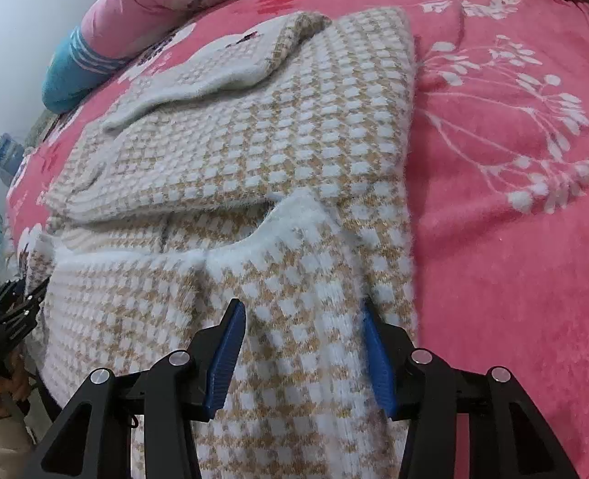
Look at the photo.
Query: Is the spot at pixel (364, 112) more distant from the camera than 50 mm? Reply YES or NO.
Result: YES
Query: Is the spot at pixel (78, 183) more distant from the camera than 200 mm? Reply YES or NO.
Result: YES
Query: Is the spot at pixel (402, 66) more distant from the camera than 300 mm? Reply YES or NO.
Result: NO
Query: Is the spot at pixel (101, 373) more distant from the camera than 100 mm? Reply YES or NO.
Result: NO
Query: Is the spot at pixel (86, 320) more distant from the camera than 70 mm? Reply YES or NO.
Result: YES
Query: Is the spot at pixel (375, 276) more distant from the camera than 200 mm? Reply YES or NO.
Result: NO
